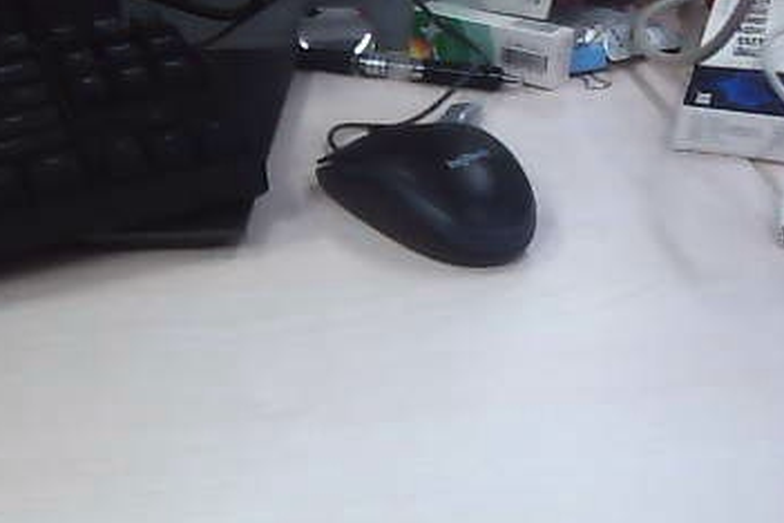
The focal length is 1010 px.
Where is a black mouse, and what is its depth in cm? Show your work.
Position in the image: (438, 186)
Edges: (331, 194), (532, 194)
Size in pixels = 532 - 331 = 201 px
Real size ≈ 8.7 cm
Distance from the camera = focal length · real size / size in pixels = 1010 · 8.7 / 201 = 43.7 cm
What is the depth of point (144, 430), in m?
0.330
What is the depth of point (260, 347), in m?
0.365
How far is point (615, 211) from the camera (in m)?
0.435
